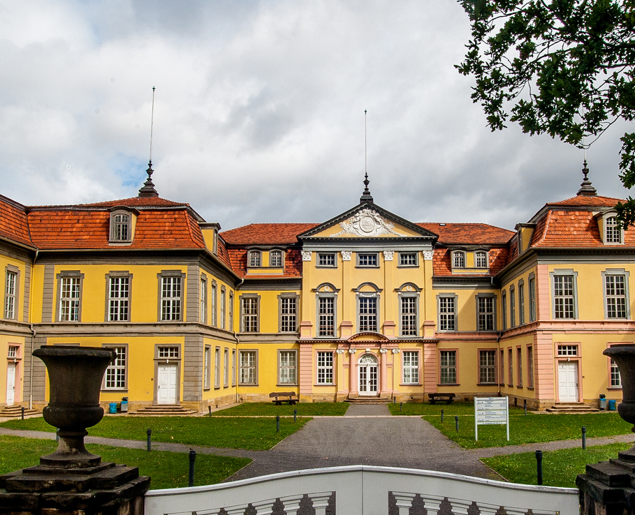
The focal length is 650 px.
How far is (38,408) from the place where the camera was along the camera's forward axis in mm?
30582

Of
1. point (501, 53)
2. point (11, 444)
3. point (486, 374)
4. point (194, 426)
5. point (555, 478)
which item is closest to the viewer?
point (501, 53)

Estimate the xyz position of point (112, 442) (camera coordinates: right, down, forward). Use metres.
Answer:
(-5.90, 5.32, 18.71)

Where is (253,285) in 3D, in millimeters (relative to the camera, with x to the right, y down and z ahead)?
(-3960, 1790, 40647)

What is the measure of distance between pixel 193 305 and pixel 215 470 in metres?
18.9

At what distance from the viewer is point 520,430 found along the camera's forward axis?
20822 mm

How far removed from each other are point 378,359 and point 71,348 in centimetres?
3500

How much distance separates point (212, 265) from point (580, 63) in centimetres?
2793

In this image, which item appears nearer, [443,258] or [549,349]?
[549,349]

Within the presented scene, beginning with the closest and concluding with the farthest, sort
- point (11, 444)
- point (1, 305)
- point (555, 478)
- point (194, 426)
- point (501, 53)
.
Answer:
point (501, 53)
point (555, 478)
point (11, 444)
point (194, 426)
point (1, 305)

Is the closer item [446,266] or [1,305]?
[1,305]

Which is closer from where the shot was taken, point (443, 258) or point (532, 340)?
point (532, 340)

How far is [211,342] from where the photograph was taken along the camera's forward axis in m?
33.4

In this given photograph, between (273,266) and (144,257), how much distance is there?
10.7m

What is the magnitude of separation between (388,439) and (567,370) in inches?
614

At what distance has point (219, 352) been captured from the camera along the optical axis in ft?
117

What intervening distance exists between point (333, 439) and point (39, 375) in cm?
1788

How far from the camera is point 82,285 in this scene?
1251 inches

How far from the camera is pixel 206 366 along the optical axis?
3224 centimetres

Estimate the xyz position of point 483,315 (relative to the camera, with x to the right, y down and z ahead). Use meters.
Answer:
(10.29, 3.63, 39.65)

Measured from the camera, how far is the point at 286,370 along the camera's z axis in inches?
1568

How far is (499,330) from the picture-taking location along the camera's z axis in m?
39.2

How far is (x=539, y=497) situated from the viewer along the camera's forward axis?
4.63 meters
